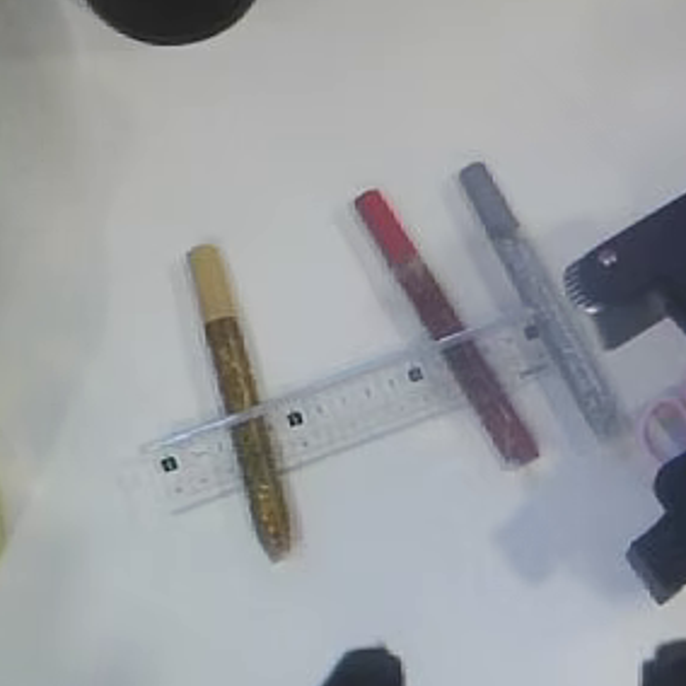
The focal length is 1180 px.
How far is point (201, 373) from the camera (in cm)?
47.5
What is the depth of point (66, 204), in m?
0.49
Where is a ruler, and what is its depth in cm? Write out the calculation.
Position in the image: (399, 390)
Edge pixels: (151, 479), (544, 343)
Span in pixels = √((544 − 151)² + (479 − 343)²) = 416 px
Physical span ≈ 16.3 cm
Distance = focal length × physical span / span in pixels = 1180 × 16.3 / 416 = 46.2 cm
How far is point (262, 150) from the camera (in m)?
0.50
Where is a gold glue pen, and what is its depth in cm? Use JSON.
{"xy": [206, 264], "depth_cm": 47.7}
